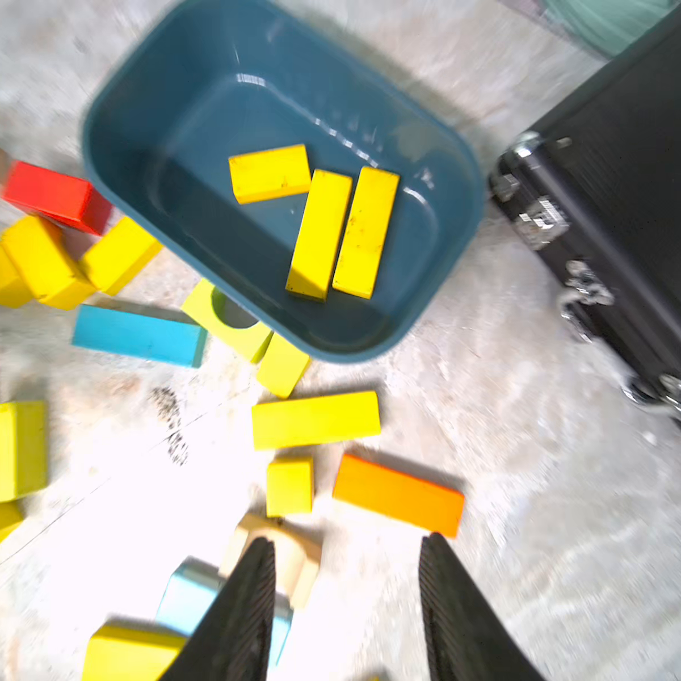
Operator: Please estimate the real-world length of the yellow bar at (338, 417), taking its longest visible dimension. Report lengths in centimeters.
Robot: 8.9
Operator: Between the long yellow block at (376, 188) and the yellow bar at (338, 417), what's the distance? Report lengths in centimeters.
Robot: 16.1
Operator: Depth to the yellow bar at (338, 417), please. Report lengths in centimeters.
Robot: 27.2
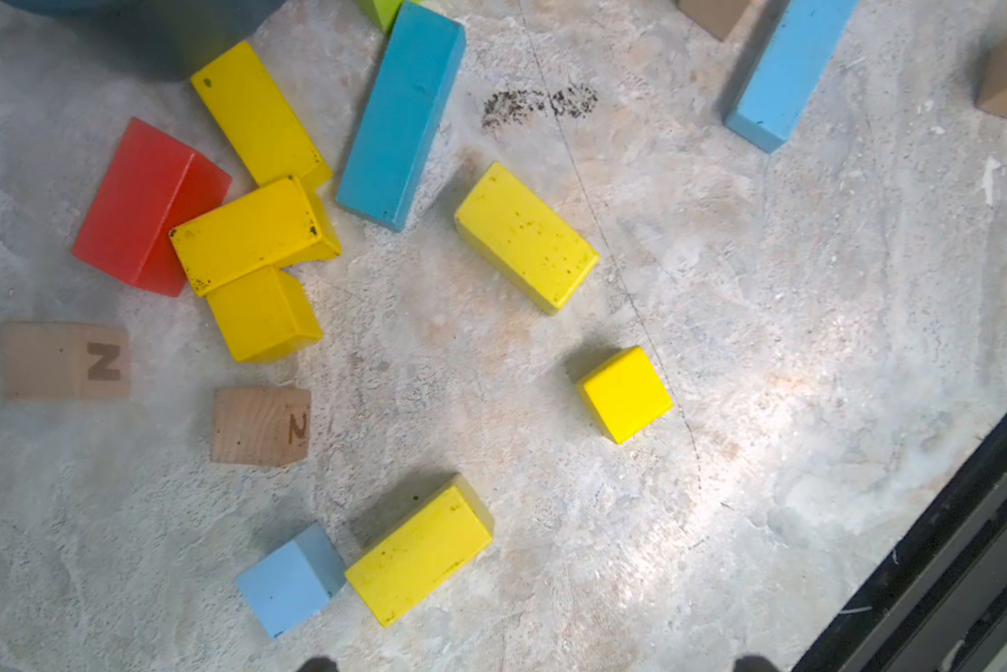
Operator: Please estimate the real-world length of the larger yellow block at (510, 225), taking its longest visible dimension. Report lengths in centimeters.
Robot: 5.8
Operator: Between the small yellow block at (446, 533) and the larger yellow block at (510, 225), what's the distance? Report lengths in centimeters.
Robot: 12.4
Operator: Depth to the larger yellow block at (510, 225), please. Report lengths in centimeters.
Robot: 21.0
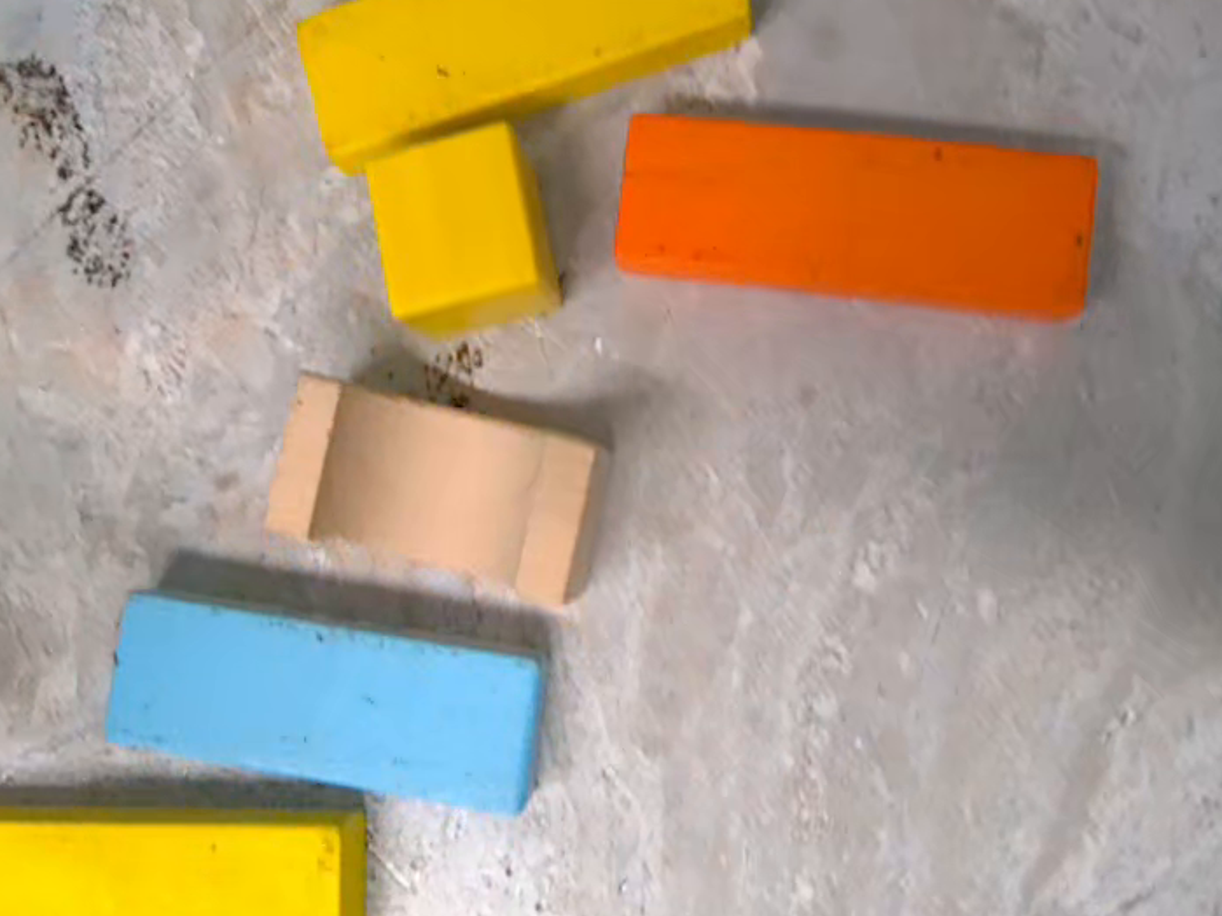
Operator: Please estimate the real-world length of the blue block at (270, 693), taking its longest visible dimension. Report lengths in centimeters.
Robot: 8.6
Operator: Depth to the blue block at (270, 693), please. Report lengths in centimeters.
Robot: 23.4
